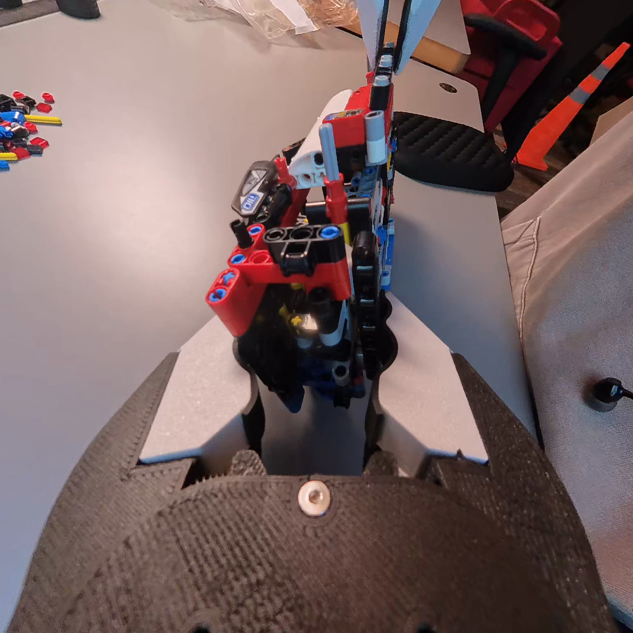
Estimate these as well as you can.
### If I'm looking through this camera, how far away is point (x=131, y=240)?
about 7.5 inches

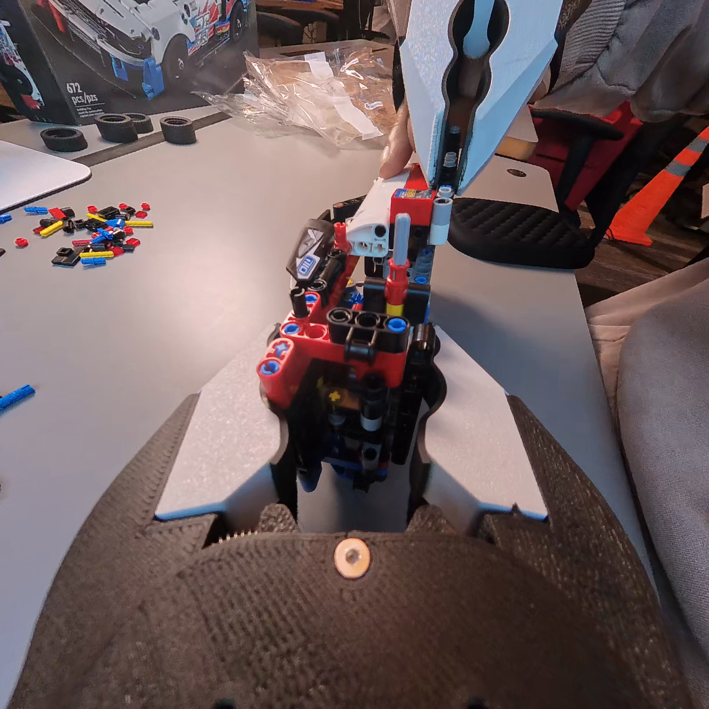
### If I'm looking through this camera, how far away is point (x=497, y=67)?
about 4.7 inches

